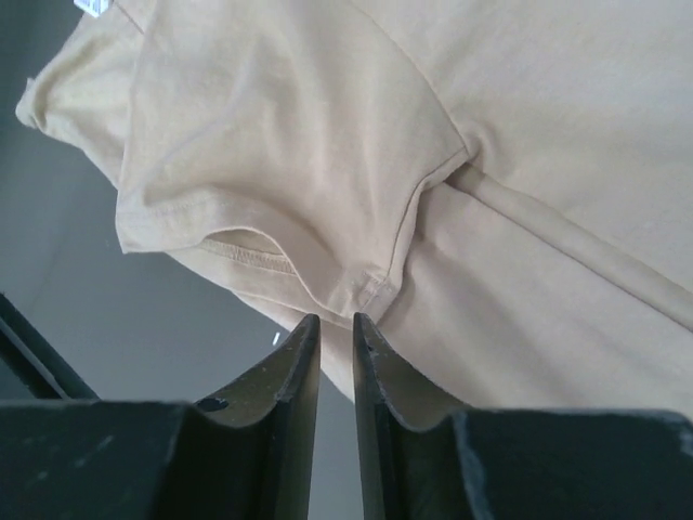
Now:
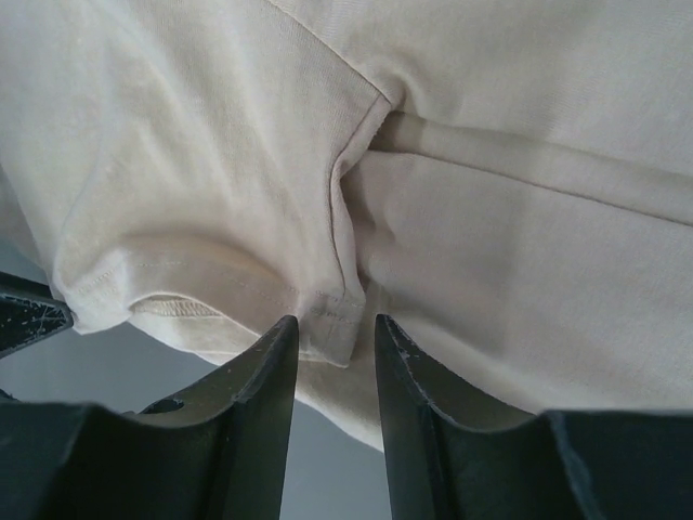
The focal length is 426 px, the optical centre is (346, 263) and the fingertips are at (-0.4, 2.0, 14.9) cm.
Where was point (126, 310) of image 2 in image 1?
[197, 238]
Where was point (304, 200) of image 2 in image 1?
[385, 200]
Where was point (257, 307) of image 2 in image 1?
[313, 268]
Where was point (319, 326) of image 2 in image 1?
[357, 297]
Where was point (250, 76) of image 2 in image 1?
[374, 102]
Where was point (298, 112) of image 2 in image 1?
[405, 138]
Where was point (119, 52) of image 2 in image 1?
[270, 48]
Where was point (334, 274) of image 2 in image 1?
[384, 261]
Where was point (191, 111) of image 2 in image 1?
[314, 109]
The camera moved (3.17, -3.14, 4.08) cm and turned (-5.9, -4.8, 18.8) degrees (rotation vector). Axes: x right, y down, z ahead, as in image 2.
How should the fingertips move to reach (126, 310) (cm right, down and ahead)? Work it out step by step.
Match in image 1: (197, 238)
Lens distortion: small
With the camera's turn undone = (197, 238) rotated by (5.9, 4.8, -18.8) degrees = (228, 238)
Shift in x = 228 − 126 = 102 px
Pixels from centre = 228 − 346 = -118 px
Depth = (focal length × move right − pixels from centre × move ahead) / shift = (426 × 3.17 − (-118) × 4.08) / 102 = (1350.42 − (-481.44)) / 102 = 1831.86 / 102 = 18.0 cm
Right of the camera ≈ -9.5 cm
Down from the camera ≈ 2.0 cm
Offset = (right, down, depth) − fingertips = (-9.5, 2.0, 18.0) − (-0.4, 2.0, 14.9) = (-9.1, 0.0, 3.1) cm
Would the fingertips close on that exact spot? no
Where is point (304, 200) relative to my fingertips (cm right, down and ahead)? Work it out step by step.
Match in image 1: (385, 200)
Lens distortion: small
With the camera's turn undone = (385, 200) rotated by (5.9, 4.8, -18.8) degrees = (391, 139)
Shift in x = 391 − 304 = 87 px
Pixels from centre = 391 − 346 = 45 px
Depth = (focal length × move right − pixels from centre × move ahead) / shift = (426 × 3.17 − 45 × 4.08) / 87 = (1350.42 − 183.6) / 87 = 1166.82 / 87 = 13.4 cm
Right of the camera = (x − centre x) × depth / focal length = (304 − 346) × 13.4 / 426 = -1.3 cm
Down from the camera = (y − centre y) × depth / focal length = (200 − 263) × 13.4 / 426 = -2.0 cm
Offset = (right, down, depth) − fingertips = (-1.3, -2.0, 13.4) − (-0.4, 2.0, 14.9) = (-0.9, -4.0, -1.5) cm
Would the fingertips close on that exact spot? no
